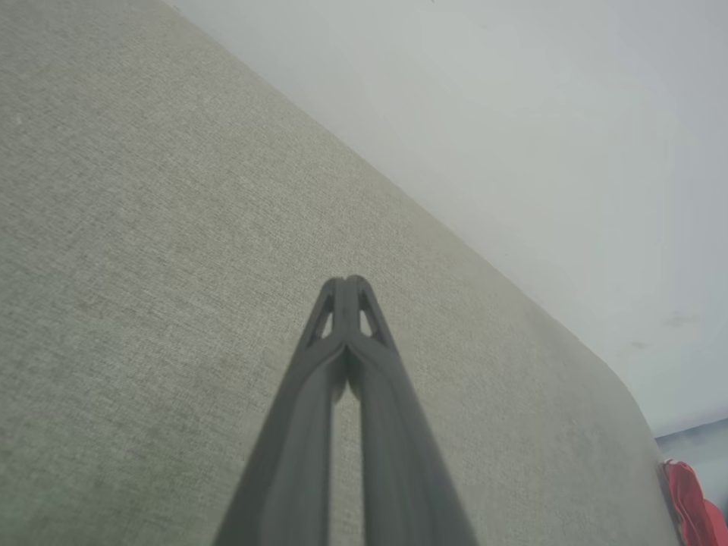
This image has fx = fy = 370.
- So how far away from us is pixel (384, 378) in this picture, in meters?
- Maybe 0.072 meters.
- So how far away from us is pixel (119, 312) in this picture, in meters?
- Maybe 0.167 meters.
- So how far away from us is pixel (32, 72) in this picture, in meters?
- Maybe 0.201 meters.
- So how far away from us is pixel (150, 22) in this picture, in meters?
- Maybe 0.314 meters.
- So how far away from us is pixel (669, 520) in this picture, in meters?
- Maybe 0.454 meters.
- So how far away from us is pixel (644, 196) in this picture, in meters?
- Maybe 0.618 meters.
